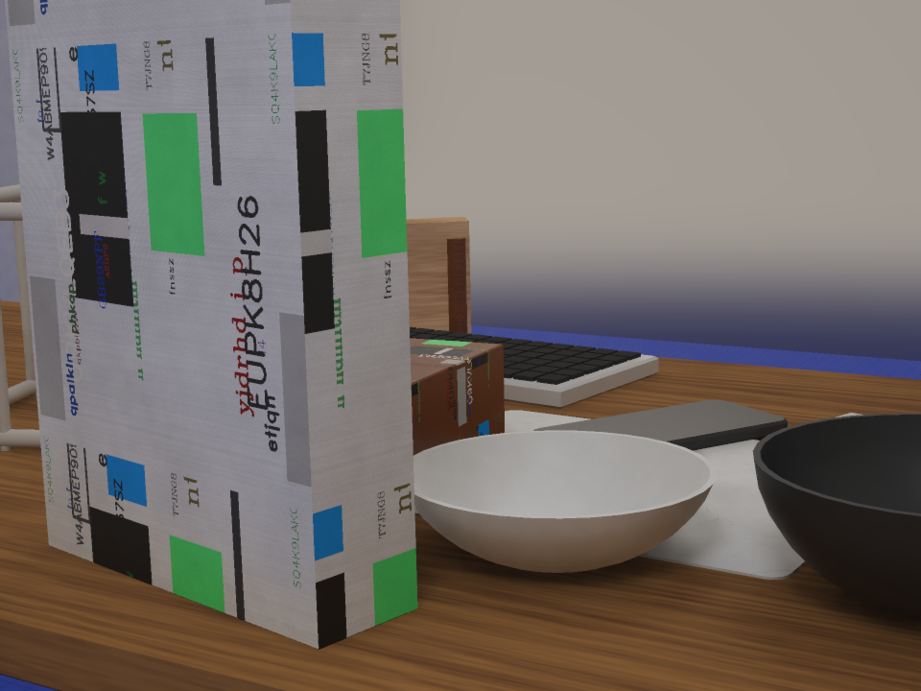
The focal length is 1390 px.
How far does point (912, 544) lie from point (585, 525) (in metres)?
0.129

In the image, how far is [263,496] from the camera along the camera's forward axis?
54.1 cm

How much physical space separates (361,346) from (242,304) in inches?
1.90

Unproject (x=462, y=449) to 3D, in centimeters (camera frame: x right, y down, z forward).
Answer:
(0.1, 5.1, 68.4)

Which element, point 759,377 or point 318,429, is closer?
point 318,429

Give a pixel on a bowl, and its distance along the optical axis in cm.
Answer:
(559, 489), 68.6 cm

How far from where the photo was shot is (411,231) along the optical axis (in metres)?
2.016

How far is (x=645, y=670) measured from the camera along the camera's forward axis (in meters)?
0.508

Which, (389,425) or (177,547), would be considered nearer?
(389,425)

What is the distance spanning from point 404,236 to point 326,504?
0.108m

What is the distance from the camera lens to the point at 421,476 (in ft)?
2.147

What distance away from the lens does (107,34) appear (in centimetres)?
56.5

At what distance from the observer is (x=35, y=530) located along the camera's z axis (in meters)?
0.686

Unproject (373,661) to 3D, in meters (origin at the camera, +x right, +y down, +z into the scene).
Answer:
(-0.033, 0.118, 0.521)

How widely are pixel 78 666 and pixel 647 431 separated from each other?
375mm

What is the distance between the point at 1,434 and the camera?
2.746 ft

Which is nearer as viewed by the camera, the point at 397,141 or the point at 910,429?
the point at 397,141

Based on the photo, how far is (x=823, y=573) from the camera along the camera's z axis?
21.65 inches
